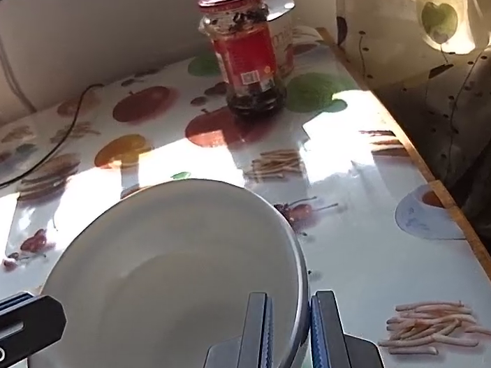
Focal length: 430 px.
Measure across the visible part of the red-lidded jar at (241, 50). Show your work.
Real size ~ 5.7 cm
Edges: (216, 56), (273, 44)
Size in the image = sqrt((273 - 216)**2 + (56 - 44)**2) = 58 px
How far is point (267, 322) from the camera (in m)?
0.106
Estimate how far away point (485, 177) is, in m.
0.504
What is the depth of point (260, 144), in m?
0.419
